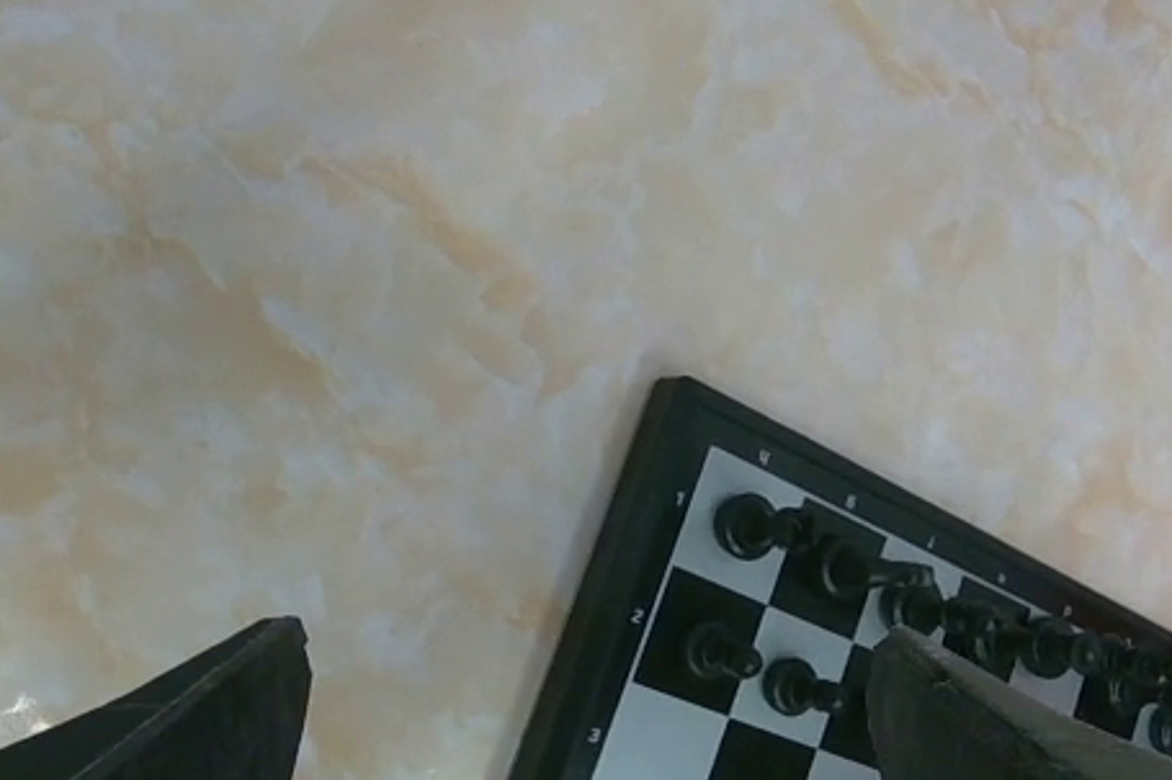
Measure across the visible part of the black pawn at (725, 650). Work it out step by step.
Actual size ~ 1.9 cm
Edge pixels: (683, 650), (756, 650)
Size in pixels = 756 - 683 = 73 px
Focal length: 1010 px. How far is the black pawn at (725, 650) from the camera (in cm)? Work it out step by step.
Depth = focal length * actual size / size in pixels = 1010 * 1.9 / 73 = 26.3 cm
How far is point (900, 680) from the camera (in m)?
0.13
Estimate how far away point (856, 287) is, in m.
0.30
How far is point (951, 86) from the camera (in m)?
0.31
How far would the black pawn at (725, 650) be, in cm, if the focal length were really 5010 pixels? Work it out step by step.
Depth = focal length * actual size / size in pixels = 5010 * 1.9 / 73 = 130.4 cm
